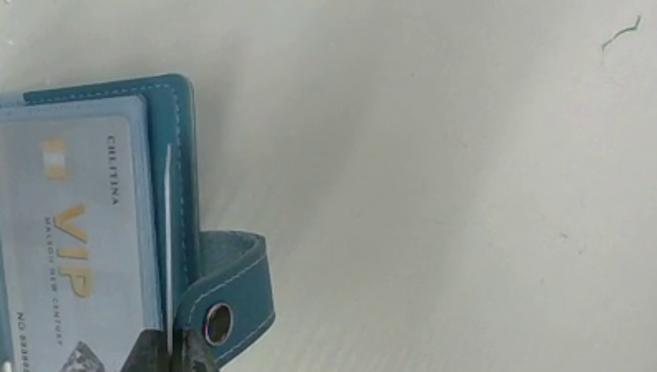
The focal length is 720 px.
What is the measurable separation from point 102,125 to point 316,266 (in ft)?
0.33

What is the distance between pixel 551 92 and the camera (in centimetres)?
27.3

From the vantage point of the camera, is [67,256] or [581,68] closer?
[67,256]

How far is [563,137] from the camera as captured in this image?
276 mm

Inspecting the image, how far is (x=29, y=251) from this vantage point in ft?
0.65

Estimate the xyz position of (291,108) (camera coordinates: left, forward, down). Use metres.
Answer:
(0.013, 0.244, -0.025)

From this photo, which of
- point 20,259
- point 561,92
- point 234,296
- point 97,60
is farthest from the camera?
point 561,92

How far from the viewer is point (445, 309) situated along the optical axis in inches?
10.54

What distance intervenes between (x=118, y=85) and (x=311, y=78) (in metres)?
0.06

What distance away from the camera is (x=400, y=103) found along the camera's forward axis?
10.09 inches

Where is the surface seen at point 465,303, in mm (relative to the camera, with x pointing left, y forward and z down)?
(-48, 270, 43)

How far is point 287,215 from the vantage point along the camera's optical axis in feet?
0.81

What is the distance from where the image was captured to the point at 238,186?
0.787ft

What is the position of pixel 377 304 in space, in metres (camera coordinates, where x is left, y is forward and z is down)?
(-0.016, 0.259, 0.042)

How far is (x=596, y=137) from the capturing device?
0.920ft

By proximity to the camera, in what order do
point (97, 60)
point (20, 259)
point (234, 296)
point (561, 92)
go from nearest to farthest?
point (234, 296) → point (20, 259) → point (97, 60) → point (561, 92)

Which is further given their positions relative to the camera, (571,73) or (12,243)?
(571,73)

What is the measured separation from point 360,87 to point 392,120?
0.62 inches

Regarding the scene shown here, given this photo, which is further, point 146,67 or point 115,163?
point 146,67

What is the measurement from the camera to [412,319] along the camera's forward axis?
264 mm

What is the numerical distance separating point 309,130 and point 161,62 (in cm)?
5.4

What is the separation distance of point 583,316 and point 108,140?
0.19 metres

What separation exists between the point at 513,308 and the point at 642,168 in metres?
0.07
